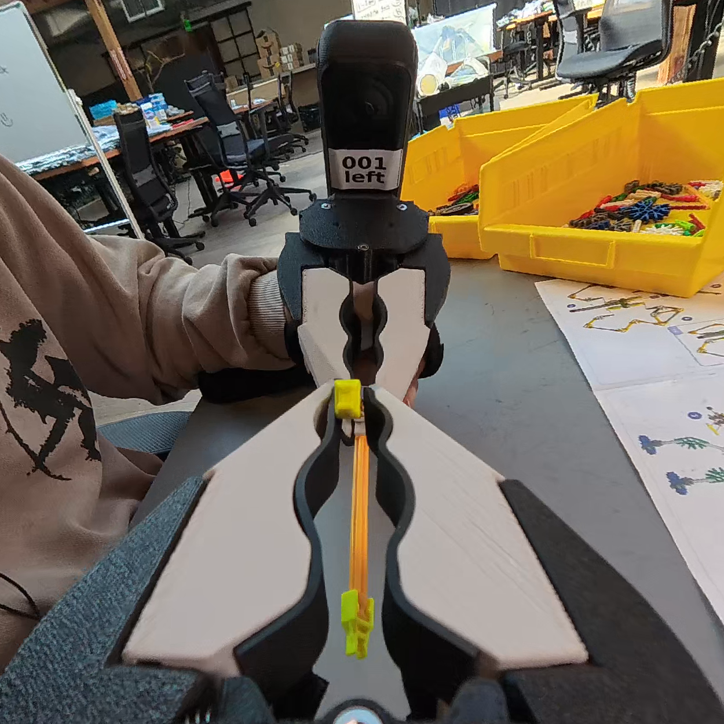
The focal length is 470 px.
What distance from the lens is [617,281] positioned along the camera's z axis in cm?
42.6

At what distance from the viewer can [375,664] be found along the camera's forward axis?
0.188 m

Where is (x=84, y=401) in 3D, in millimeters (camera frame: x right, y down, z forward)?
(-202, 32, 336)

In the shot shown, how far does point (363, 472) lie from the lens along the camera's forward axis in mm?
154

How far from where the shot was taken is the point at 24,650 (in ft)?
0.191

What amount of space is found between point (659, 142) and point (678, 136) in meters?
0.021

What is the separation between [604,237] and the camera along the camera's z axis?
405 millimetres

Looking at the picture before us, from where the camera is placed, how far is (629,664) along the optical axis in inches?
2.26

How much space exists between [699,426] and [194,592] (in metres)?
0.299

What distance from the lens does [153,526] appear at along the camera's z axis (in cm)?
8.0

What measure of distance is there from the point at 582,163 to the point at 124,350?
0.522m

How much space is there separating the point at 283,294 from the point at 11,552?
196 mm

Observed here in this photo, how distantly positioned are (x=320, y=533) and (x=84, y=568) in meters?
0.136

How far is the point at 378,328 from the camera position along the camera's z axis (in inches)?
9.13

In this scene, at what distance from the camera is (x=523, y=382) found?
1.129 ft

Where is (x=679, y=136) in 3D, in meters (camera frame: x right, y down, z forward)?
(0.361, -0.247, 0.590)

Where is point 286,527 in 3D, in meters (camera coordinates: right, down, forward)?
(-0.014, 0.031, 0.080)
